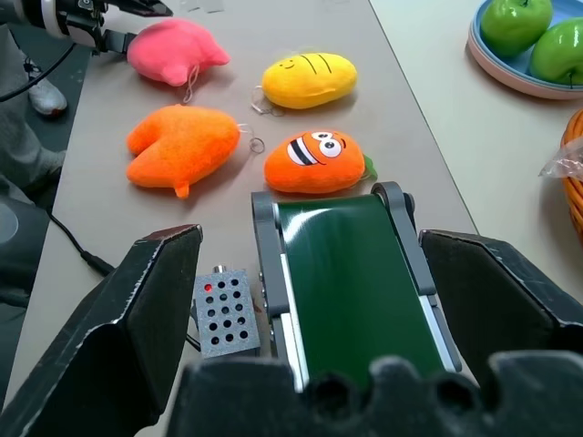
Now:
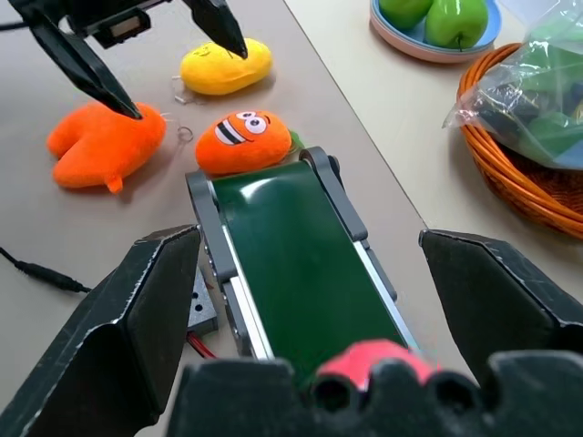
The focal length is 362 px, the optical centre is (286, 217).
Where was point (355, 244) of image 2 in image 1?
[421, 298]
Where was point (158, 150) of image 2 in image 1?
[228, 160]
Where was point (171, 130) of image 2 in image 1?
[244, 140]
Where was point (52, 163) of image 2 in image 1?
[128, 160]
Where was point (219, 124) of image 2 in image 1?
[293, 141]
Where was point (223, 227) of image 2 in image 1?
[282, 255]
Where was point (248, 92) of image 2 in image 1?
[326, 109]
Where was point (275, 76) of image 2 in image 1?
[356, 96]
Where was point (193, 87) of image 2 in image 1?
[272, 99]
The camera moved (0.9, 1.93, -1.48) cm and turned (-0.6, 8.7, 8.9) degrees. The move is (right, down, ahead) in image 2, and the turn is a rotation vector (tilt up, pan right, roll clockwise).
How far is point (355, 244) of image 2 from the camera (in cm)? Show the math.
In image 1: (421, 298)
Lens distortion: small
Corrected for the turn = (421, 298) rotated by (0.6, -8.7, -8.9) degrees = (371, 274)
Shift in y = 274 − 244 = 30 px
Pixels from centre = 274 − 217 = 57 px
Depth = (focal length × move down − pixels from centre × move ahead) / shift = (362 × 1.93 − 57 × (-1.48)) / 30 = (698.66 − (-84.36)) / 30 = 783.02 / 30 = 26.1 cm
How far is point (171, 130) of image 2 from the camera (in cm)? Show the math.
In image 1: (244, 140)
Lens distortion: small
Corrected for the turn = (244, 140) rotated by (0.6, -8.7, -8.9) degrees = (175, 146)
Shift in y = 146 − 130 = 16 px
Pixels from centre = 146 − 217 = -71 px
Depth = (focal length × move down − pixels from centre × move ahead) / shift = (362 × 1.93 − (-71) × (-1.48)) / 16 = (698.66 − 105.08) / 16 = 593.58 / 16 = 37.1 cm
